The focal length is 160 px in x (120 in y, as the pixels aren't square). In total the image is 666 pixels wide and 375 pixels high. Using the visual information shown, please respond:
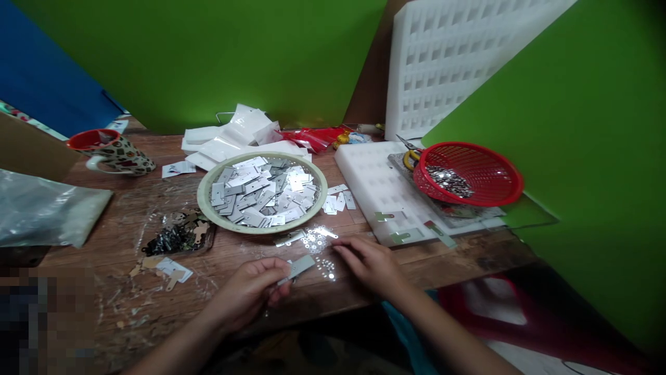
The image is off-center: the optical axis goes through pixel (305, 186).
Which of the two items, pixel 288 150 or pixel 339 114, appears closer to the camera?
pixel 288 150

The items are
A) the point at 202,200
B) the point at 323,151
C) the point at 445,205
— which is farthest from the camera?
the point at 323,151

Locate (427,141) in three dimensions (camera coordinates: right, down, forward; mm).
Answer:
(330, -161, 444)

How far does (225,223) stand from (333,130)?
0.518 metres

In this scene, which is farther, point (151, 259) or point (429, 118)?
point (429, 118)

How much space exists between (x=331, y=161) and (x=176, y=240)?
1.392 feet

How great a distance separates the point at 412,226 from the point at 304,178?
23.7 centimetres

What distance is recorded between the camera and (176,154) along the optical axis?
46.1 cm

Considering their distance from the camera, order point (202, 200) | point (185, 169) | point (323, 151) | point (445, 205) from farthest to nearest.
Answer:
1. point (323, 151)
2. point (185, 169)
3. point (445, 205)
4. point (202, 200)

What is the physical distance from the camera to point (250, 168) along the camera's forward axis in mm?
342

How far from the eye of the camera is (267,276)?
0.724 ft

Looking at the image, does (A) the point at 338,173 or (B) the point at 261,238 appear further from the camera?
(A) the point at 338,173

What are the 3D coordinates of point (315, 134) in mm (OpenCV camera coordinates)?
(31, -200, 479)

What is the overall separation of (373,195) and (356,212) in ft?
0.231

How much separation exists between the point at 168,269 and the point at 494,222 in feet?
2.070

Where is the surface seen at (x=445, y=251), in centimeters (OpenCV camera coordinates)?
(29.5, 18.2, 34.5)

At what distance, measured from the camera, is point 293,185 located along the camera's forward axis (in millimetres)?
336

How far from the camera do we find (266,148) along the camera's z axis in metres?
0.434

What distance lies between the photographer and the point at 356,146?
0.460 metres

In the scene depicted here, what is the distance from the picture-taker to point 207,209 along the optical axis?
0.268 metres

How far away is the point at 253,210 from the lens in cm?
29.3

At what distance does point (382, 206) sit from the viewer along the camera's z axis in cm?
33.0

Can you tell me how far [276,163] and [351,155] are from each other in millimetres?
203
